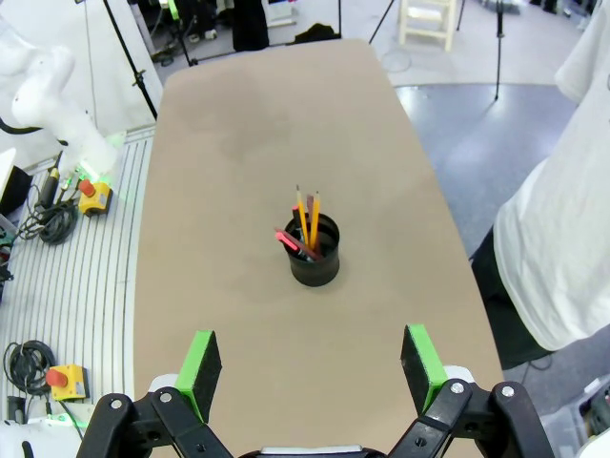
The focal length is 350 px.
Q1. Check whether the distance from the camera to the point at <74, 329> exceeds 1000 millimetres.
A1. No.

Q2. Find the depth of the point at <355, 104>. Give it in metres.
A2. 0.761 metres.

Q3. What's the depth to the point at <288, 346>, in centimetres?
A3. 51.9 centimetres.

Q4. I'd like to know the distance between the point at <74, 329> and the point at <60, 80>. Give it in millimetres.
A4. 630 millimetres.

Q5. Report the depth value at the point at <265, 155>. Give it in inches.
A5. 27.9 inches.

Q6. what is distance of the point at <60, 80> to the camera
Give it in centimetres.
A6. 65.6 centimetres.

